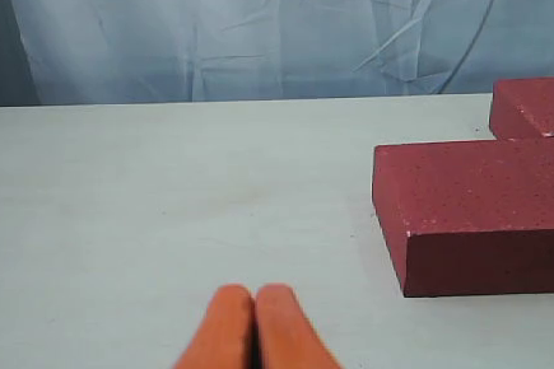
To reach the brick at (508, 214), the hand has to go right.
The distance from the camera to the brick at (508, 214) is 39 cm.
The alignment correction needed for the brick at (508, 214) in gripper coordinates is 16 cm right and 9 cm down.
